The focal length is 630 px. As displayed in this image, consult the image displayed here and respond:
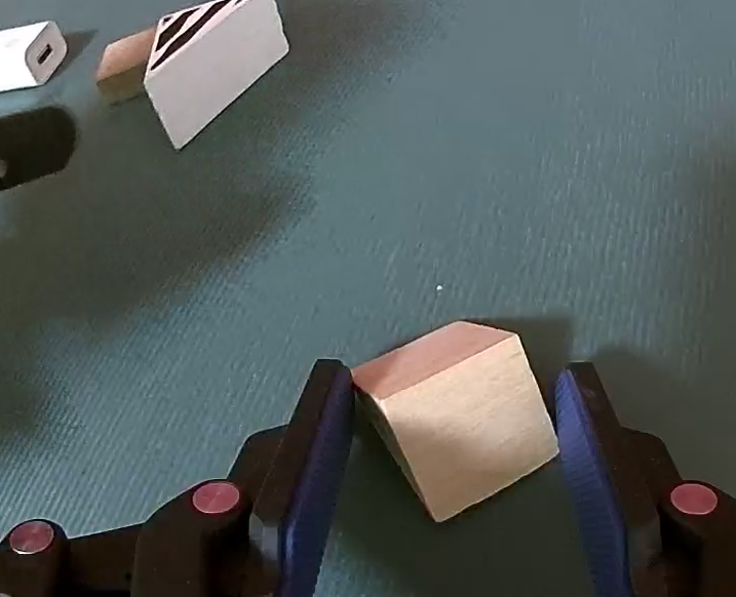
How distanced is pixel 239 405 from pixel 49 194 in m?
0.120

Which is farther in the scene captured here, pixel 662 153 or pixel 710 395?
pixel 662 153

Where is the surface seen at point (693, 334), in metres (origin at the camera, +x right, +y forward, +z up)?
(0.073, 0.130, -0.010)

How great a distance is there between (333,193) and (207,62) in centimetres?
6.6

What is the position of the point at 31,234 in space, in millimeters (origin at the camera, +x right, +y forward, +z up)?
(-117, 197, 18)

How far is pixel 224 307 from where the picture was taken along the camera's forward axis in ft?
0.534

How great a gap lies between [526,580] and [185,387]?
90mm

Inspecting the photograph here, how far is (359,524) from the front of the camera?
0.408 ft

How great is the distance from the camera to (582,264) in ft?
0.483

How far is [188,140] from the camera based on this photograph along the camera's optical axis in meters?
0.205

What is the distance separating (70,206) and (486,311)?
14.5 centimetres

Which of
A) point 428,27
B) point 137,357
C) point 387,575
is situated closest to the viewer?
point 387,575

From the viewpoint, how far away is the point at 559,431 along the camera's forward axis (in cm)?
11.6

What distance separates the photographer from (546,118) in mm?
178

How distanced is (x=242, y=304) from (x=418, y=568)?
8.0cm

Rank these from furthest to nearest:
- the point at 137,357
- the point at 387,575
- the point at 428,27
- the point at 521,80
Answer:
1. the point at 428,27
2. the point at 521,80
3. the point at 137,357
4. the point at 387,575

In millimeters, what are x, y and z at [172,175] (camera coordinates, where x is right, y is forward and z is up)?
(-64, 197, 38)

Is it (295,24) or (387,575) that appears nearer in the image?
(387,575)

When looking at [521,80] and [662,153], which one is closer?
[662,153]

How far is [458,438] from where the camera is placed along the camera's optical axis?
0.117 m

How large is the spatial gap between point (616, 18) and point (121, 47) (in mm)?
193

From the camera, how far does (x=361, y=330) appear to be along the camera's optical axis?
0.150 meters

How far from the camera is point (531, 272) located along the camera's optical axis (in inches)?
5.87
